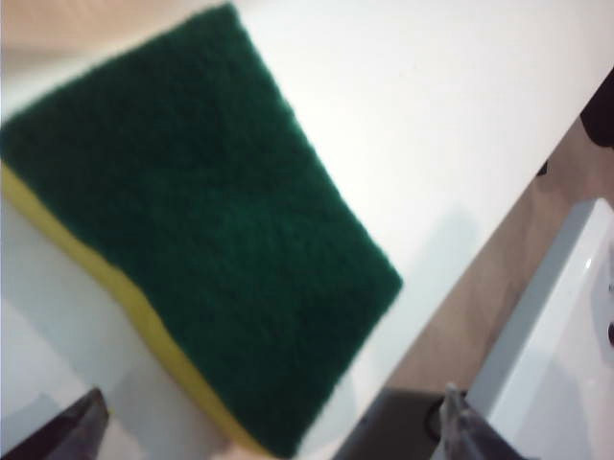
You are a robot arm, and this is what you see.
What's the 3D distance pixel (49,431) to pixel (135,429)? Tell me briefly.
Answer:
Approximately 4.3 cm.
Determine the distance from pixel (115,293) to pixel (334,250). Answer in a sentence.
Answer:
That's roughly 6.2 cm.
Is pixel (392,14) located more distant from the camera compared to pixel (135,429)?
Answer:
yep
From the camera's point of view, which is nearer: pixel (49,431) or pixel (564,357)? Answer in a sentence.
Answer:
Pixel (49,431) is the nearer one.
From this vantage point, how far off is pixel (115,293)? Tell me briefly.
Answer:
About 11.6 cm from the camera.
